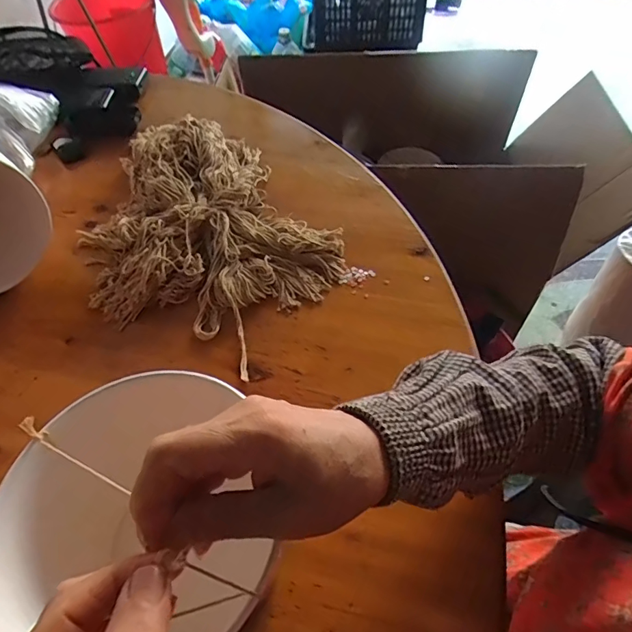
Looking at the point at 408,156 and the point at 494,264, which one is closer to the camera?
the point at 494,264

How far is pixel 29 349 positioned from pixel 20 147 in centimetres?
33.6

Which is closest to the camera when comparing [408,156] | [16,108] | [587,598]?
[587,598]

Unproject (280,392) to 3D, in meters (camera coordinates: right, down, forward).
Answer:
(-0.034, 0.074, 0.431)

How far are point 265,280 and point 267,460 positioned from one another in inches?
12.73

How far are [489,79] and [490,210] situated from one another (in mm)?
229

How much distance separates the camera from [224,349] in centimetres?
46.0

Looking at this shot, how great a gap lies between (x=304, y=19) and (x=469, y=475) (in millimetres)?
2106

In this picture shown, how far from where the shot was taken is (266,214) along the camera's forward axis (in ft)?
1.887

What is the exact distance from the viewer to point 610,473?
0.316 metres

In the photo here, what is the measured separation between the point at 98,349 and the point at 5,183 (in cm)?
24.1

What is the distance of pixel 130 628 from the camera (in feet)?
0.496

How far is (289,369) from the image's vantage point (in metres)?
0.446

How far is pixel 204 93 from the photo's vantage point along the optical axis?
2.392 feet

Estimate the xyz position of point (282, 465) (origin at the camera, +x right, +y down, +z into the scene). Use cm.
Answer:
(-1.4, 6.4, 19.2)

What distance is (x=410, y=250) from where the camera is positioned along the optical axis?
0.538 m

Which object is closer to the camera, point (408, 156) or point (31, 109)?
point (31, 109)

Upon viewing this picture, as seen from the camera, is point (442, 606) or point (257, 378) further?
point (257, 378)

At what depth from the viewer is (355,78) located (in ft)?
3.387

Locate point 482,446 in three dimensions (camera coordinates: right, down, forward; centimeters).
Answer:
(9.7, 7.6, 26.1)

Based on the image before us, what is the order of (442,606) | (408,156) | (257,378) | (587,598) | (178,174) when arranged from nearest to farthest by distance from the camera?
(587,598), (442,606), (257,378), (178,174), (408,156)

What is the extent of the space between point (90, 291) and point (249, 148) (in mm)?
311

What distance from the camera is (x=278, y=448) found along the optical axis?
0.619ft
